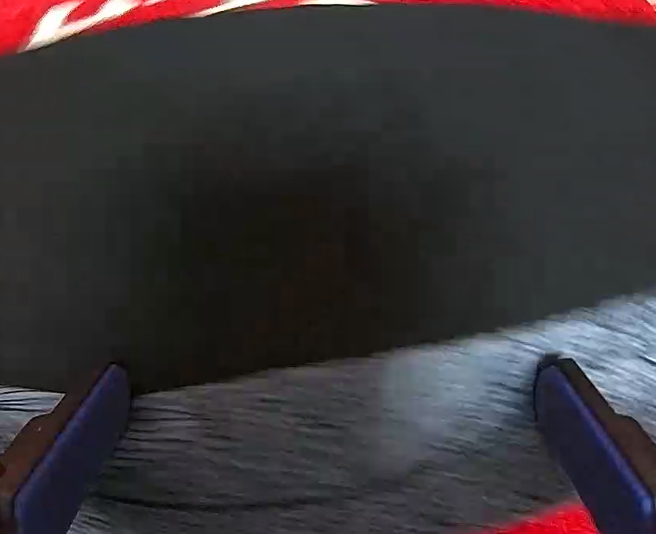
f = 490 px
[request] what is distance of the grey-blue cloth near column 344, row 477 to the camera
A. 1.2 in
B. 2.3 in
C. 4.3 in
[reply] C. 4.3 in
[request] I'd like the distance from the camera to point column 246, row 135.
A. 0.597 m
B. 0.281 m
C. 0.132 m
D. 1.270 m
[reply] C. 0.132 m
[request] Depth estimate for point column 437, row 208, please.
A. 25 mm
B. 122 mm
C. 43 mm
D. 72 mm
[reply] B. 122 mm
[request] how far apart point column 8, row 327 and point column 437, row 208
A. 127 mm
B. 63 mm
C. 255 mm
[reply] A. 127 mm
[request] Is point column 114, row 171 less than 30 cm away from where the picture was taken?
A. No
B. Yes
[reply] B. Yes
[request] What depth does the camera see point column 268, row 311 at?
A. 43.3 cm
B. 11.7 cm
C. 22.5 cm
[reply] B. 11.7 cm
